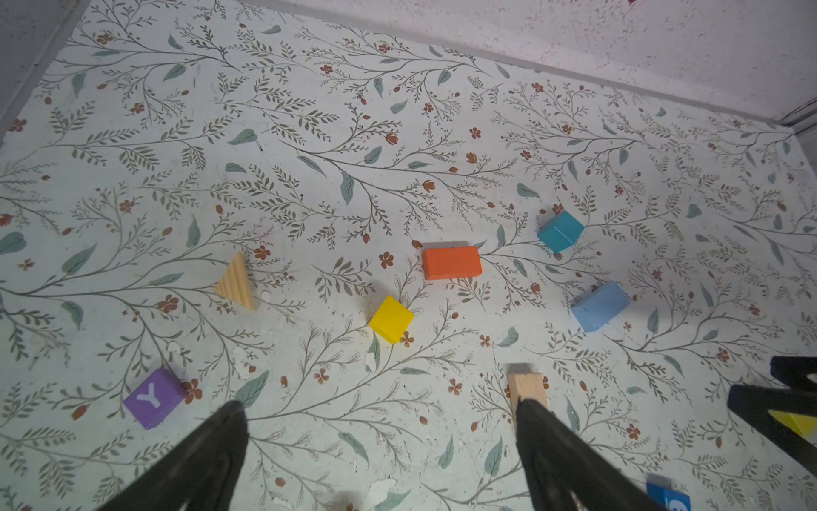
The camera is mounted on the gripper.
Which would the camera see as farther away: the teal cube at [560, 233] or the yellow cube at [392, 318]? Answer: the teal cube
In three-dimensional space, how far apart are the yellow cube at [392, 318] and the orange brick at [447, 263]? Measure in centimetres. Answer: roughly 8.5 centimetres
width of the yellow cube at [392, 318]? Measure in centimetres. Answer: roughly 3.1 centimetres
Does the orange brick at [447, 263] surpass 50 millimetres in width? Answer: no
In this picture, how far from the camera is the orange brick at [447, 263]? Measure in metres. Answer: roughly 0.305 metres
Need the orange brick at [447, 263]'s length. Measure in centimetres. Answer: roughly 6.4 centimetres
